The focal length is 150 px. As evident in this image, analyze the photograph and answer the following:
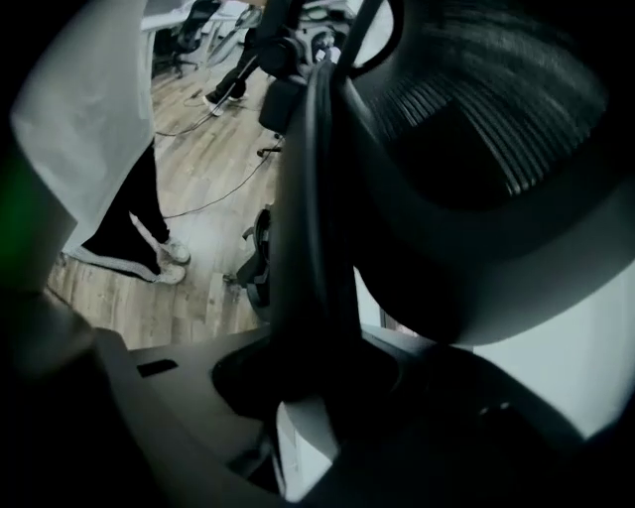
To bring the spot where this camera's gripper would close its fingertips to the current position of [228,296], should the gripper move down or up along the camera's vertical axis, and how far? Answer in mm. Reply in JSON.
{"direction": "down", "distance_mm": 221}

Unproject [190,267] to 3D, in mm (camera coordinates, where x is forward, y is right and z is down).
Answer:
(734, -764, 91)

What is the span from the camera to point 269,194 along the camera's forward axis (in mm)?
1153

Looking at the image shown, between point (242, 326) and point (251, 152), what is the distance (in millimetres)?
1402

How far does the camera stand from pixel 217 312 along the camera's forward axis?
77.0 centimetres

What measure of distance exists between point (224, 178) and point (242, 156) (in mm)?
292

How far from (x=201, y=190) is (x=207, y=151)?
1.266 feet

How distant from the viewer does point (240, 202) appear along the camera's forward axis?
3.282 feet

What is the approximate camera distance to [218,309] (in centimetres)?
77.9

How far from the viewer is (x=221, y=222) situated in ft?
2.943

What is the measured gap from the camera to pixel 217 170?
931 millimetres

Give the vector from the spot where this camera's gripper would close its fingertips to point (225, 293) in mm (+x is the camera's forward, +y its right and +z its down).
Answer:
(719, -563, 201)

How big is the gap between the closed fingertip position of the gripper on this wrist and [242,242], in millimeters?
998

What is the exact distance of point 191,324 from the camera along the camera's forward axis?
66.3 centimetres

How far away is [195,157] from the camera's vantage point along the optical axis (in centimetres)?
84.2

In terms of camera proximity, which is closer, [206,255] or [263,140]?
[206,255]

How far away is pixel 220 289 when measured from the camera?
32.07 inches

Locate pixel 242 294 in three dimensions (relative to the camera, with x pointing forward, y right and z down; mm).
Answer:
(882, -482, 269)

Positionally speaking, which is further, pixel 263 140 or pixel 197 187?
pixel 263 140

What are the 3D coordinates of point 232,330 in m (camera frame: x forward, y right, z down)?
(0.789, -0.525, 0.486)

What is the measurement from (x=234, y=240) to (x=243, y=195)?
14.17 inches

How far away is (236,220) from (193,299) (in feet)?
1.896

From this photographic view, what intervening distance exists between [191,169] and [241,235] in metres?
0.649
